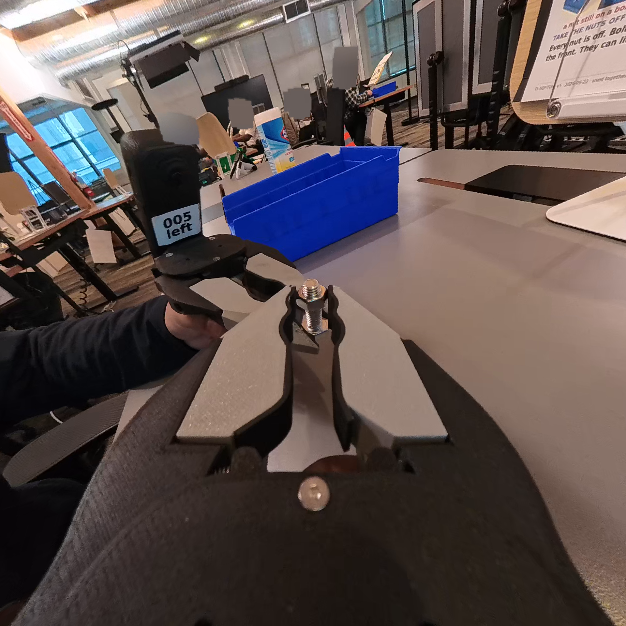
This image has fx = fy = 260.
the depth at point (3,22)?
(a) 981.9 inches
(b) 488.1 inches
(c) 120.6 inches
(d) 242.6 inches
(c)
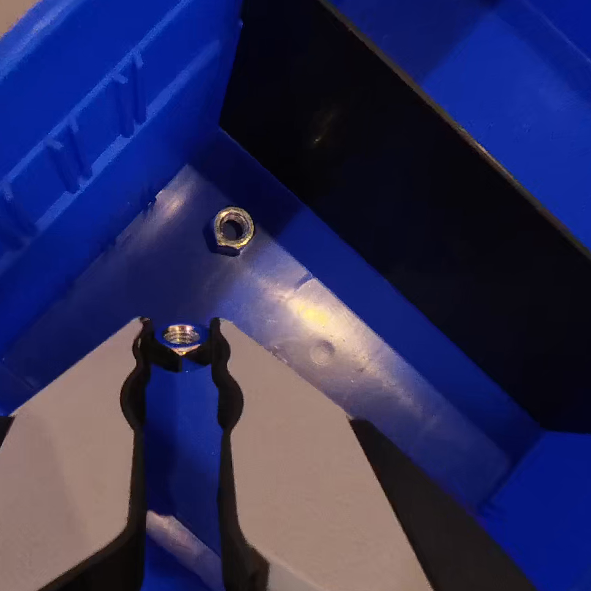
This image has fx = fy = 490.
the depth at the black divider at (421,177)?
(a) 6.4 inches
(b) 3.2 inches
(a)
